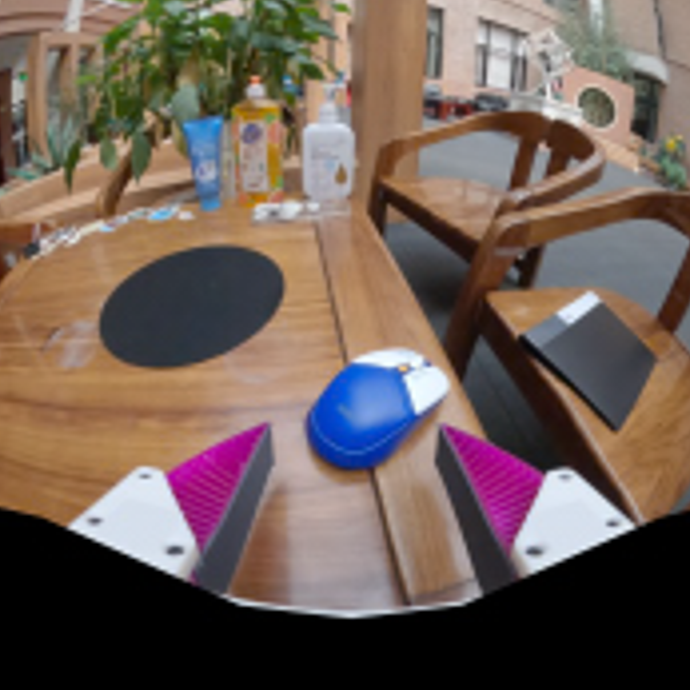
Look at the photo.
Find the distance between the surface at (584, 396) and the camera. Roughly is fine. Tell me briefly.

435 mm, roughly.

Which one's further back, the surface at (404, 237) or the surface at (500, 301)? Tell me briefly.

The surface at (404, 237) lies farther out.

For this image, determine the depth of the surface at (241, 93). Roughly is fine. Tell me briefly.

It's roughly 735 mm from the lens.

